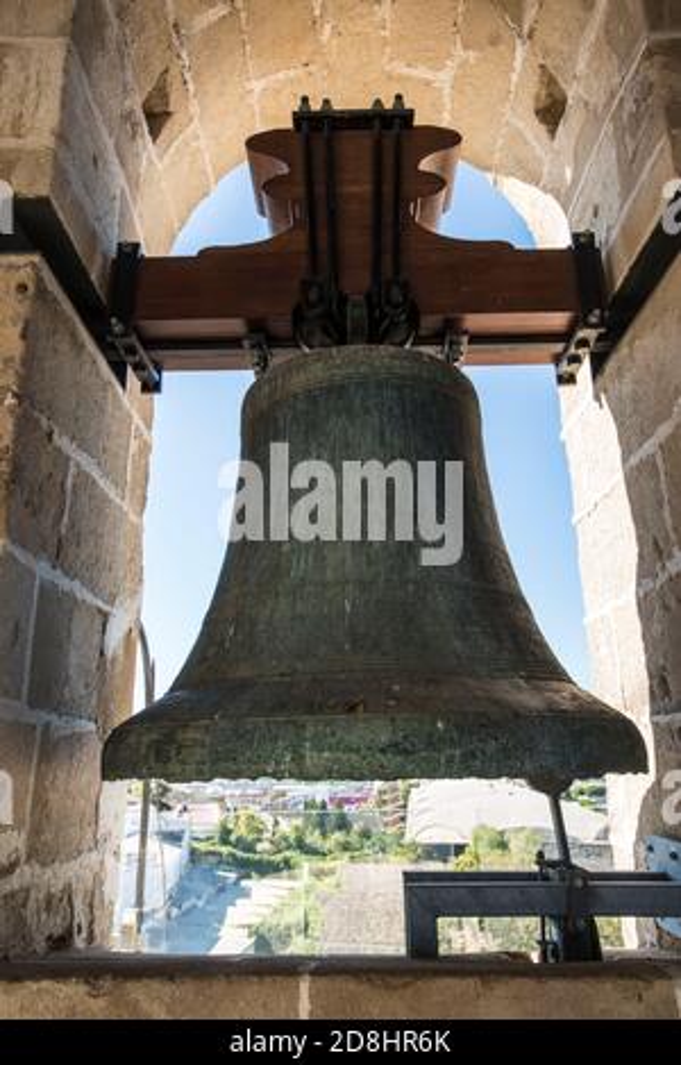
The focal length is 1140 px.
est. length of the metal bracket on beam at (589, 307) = 32 cm
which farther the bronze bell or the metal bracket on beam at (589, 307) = the metal bracket on beam
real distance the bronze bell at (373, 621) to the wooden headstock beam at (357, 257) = 93 cm
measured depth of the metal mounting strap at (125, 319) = 242 cm
